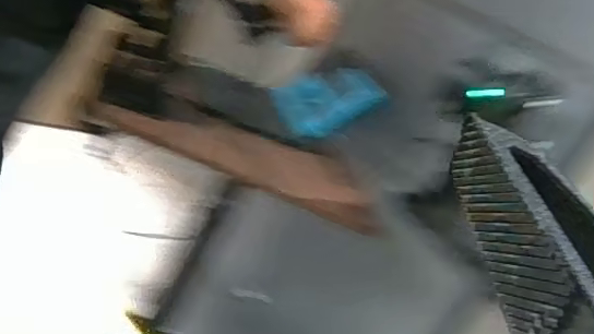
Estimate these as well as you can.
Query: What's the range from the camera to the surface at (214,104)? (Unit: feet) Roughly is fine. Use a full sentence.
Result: The camera is separated from the surface at (214,104) by 4 feet.
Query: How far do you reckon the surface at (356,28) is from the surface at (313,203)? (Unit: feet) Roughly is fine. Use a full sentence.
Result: The surface at (313,203) lies at a distance from the surface at (356,28) of about 2 feet.
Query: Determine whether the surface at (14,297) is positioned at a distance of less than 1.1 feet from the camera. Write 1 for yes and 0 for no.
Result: 0
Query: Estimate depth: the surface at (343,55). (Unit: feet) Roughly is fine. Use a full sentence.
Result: The z-distance from the camera to the surface at (343,55) is 5 feet.
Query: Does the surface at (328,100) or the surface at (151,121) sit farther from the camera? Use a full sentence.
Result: Of the surface at (328,100) and the surface at (151,121), the more remote from the camera is the surface at (328,100).
